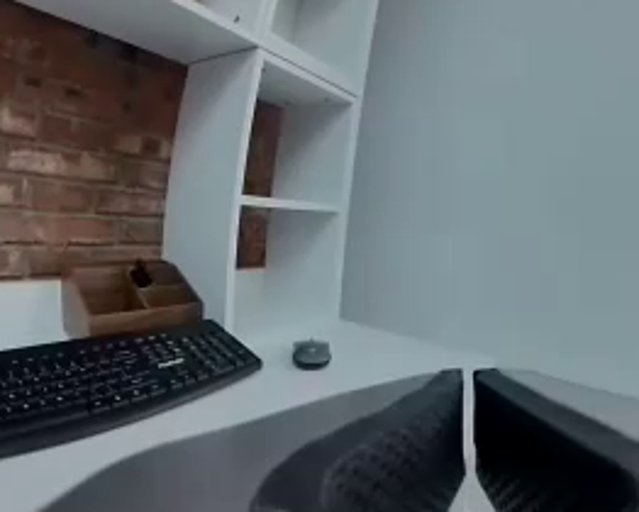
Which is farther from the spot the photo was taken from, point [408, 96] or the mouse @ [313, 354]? point [408, 96]
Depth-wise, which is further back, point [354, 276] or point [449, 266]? I think point [354, 276].
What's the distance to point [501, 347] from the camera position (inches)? About 36 inches.
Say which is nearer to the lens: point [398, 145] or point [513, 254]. It looks like point [513, 254] is nearer.
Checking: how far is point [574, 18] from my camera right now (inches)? The camera is 27 inches from point [574, 18].
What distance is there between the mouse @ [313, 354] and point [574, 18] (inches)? Roughly 41 inches in a straight line.
